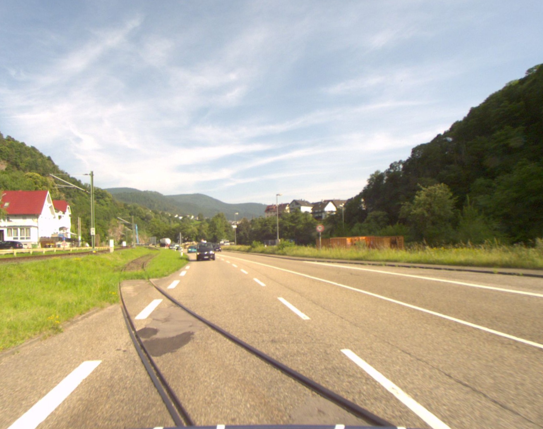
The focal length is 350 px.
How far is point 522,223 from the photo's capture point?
86.4m

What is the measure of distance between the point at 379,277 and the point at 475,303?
648 cm

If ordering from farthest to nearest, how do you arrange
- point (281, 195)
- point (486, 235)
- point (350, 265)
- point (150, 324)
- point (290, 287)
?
point (281, 195), point (486, 235), point (350, 265), point (290, 287), point (150, 324)

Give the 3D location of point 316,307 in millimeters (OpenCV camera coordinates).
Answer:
(1018, 2294, 8674)

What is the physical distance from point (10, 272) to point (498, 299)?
15.0 m

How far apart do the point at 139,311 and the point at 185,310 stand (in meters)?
1.23

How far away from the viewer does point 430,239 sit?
4290cm

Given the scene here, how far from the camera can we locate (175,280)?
16714 mm

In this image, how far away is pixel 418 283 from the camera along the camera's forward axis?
1241cm

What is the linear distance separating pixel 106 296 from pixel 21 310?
3.09 m

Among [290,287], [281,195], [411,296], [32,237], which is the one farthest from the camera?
[32,237]

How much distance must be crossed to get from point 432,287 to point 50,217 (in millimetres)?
76120

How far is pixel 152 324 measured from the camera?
7.22m

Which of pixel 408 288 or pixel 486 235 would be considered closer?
pixel 408 288

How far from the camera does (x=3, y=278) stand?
416 inches

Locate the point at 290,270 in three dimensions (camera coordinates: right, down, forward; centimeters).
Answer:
(94, 334, 2101)

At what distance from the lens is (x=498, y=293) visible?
1010cm

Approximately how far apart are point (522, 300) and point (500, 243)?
3377cm

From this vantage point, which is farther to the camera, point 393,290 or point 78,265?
point 78,265

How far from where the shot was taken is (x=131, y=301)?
416 inches

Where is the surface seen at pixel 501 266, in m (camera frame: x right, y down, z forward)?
(9.02, 2.17, 15.50)

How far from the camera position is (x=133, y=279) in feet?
56.7

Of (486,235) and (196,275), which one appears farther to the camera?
(486,235)
